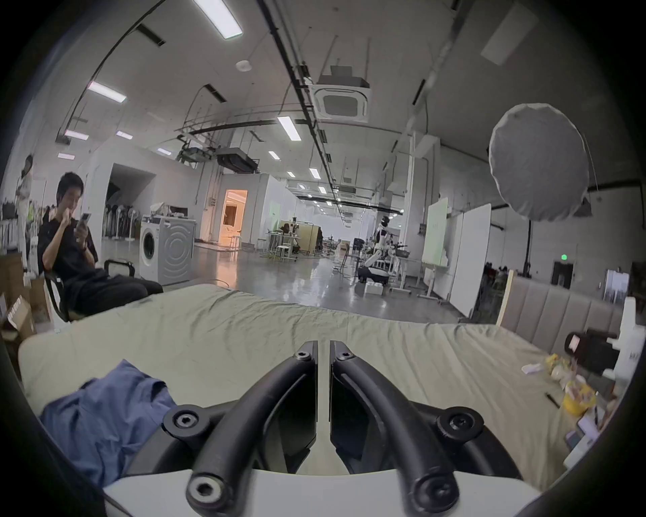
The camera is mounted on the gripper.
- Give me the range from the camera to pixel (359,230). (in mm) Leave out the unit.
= 7342
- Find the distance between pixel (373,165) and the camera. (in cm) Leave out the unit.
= 750.8
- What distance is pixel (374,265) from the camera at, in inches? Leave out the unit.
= 176.6
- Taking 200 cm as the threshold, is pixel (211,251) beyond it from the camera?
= yes
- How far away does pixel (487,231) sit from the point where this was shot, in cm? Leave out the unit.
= 204.8
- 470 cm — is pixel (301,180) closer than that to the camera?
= no
